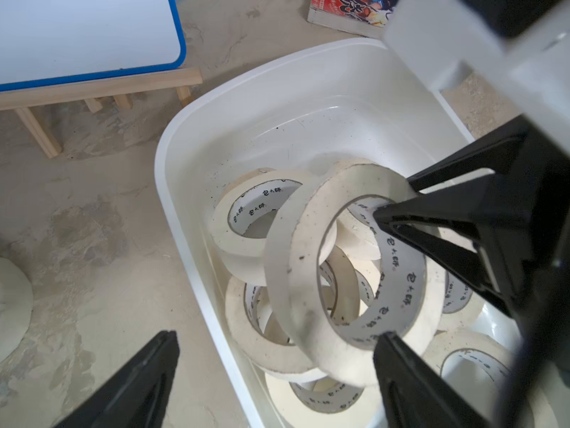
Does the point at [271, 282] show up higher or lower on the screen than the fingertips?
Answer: higher
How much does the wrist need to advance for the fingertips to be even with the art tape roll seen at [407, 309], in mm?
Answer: 46mm
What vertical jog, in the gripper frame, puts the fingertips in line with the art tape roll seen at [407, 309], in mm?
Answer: down 35mm
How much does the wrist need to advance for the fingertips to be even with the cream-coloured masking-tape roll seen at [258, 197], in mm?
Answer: 161mm
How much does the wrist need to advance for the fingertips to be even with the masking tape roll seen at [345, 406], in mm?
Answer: 49mm
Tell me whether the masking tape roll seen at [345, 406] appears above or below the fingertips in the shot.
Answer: below
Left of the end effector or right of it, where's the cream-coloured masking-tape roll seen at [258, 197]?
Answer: left
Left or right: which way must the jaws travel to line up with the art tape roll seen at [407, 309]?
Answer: right
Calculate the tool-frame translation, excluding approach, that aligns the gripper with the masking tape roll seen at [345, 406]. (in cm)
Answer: right 5.7cm / down 14.6cm
